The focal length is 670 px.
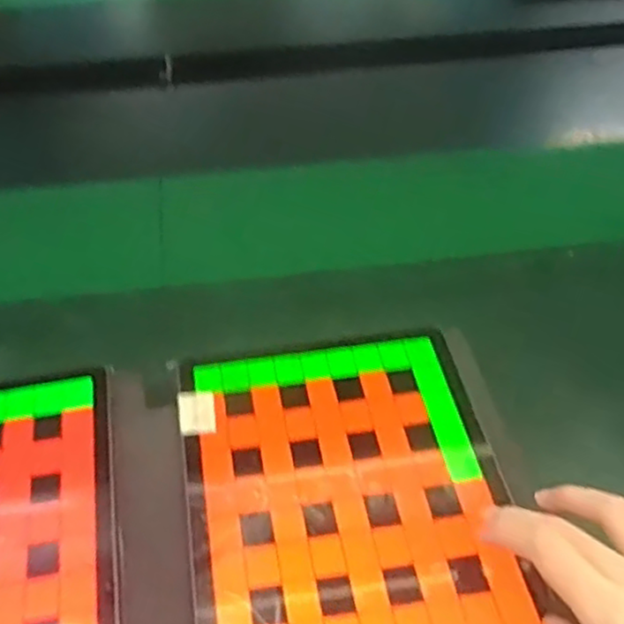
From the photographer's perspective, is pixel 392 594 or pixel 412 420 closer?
pixel 392 594

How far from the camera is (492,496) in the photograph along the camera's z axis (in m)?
0.370

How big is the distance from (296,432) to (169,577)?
100 mm

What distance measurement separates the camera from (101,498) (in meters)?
0.355

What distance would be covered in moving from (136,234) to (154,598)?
29.7 cm

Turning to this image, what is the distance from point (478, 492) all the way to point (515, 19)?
27.78 inches

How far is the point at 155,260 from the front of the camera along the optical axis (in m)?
0.533

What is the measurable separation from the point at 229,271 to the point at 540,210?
26.4cm

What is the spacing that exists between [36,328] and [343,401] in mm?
216

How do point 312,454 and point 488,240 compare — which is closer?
point 312,454

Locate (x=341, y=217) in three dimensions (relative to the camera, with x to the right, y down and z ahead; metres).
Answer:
(0.025, -0.083, 0.589)

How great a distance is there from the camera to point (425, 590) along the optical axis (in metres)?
0.342

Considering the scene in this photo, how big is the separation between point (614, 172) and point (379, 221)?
21.0 cm

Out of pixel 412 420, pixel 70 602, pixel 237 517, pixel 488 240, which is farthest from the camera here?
pixel 488 240

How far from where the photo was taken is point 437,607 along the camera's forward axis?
33.8 centimetres

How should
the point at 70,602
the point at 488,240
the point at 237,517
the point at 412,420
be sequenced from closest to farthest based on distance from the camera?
the point at 70,602 → the point at 237,517 → the point at 412,420 → the point at 488,240

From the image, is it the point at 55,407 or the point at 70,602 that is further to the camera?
the point at 55,407

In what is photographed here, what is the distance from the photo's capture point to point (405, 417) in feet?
1.297

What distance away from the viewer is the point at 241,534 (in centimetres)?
35.3

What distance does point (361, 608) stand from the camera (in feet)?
1.102

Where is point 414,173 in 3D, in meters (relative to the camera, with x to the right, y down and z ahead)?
(0.090, -0.124, 0.601)

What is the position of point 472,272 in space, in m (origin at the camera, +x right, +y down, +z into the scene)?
(0.117, -0.030, 0.507)

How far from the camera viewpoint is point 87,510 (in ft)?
1.151
